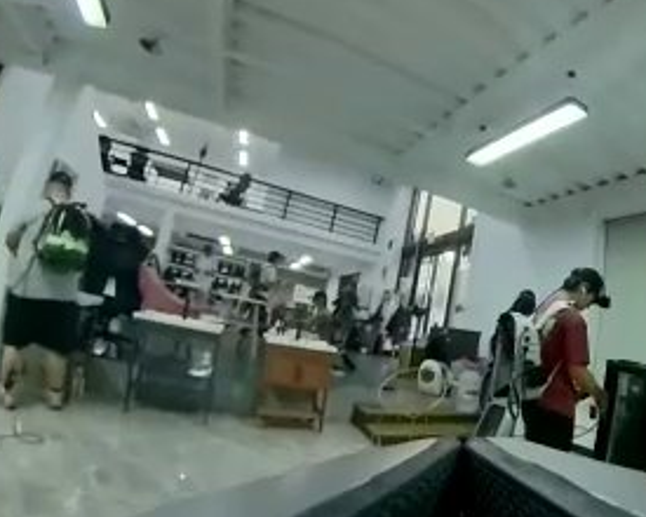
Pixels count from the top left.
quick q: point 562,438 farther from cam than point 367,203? No.
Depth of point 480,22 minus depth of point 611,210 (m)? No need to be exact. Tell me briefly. Looks like -1.0 m.
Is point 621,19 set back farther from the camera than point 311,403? No.
